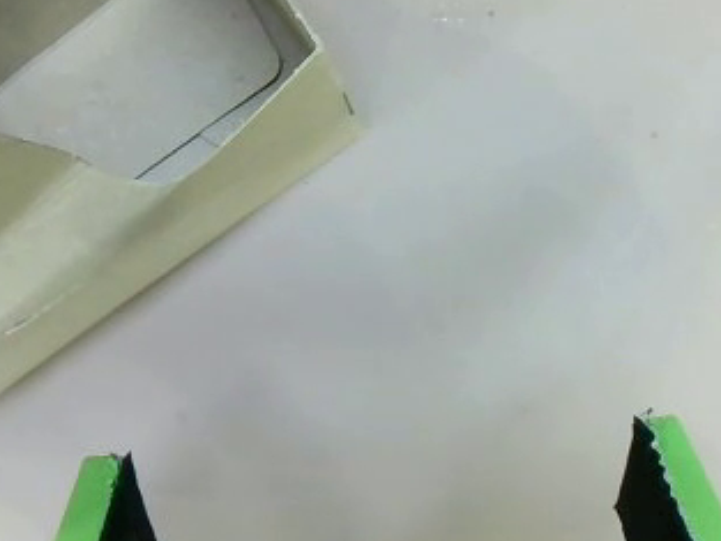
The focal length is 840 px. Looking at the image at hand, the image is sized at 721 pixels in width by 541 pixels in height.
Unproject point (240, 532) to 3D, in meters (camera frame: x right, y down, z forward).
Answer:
(-0.035, 0.079, 0.240)

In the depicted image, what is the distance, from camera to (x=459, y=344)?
0.771 ft

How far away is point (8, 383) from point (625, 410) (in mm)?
186

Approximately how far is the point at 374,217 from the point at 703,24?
4.57 inches

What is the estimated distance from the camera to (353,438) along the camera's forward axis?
0.778 feet

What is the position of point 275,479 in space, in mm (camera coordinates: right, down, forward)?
(-25, 62, 239)

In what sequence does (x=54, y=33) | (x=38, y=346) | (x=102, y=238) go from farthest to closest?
(x=54, y=33), (x=38, y=346), (x=102, y=238)

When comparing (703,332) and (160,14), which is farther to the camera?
(160,14)

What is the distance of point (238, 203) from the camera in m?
0.22

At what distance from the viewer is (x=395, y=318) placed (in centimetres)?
23.7

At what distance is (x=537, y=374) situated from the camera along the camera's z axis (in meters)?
0.23

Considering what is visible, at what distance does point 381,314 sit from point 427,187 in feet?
0.13

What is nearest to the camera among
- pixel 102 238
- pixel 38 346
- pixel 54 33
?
pixel 102 238

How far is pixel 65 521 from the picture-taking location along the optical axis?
0.364 ft

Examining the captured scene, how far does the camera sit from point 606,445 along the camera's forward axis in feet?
0.75

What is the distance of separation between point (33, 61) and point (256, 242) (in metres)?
0.10

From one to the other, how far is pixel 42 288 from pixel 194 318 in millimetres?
65

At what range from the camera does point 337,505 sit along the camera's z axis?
23.7 centimetres

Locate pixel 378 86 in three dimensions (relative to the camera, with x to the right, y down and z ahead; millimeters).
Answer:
(6, -54, 240)

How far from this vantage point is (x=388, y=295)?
23.8 cm

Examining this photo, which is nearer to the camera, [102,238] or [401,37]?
[102,238]

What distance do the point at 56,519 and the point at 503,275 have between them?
158 millimetres
